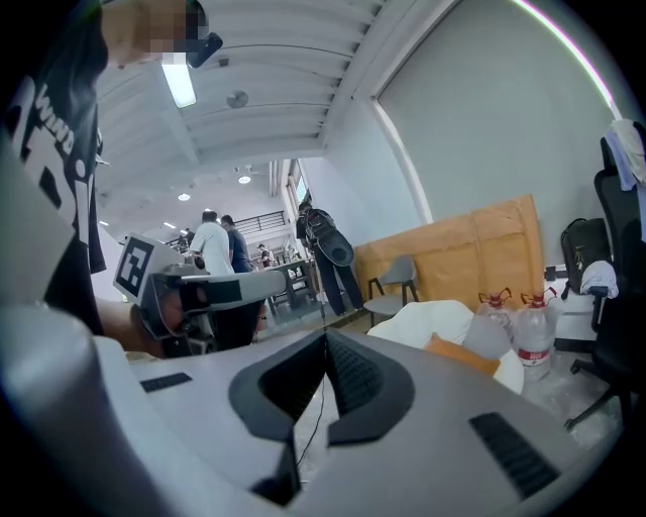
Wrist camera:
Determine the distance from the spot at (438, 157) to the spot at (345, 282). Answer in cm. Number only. 168.1
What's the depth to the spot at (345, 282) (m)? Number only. 1.937
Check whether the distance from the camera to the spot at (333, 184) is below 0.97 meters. no
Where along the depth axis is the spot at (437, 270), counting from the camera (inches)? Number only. 43.6
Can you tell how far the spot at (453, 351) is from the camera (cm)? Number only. 51.0
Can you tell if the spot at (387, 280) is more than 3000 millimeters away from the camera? no
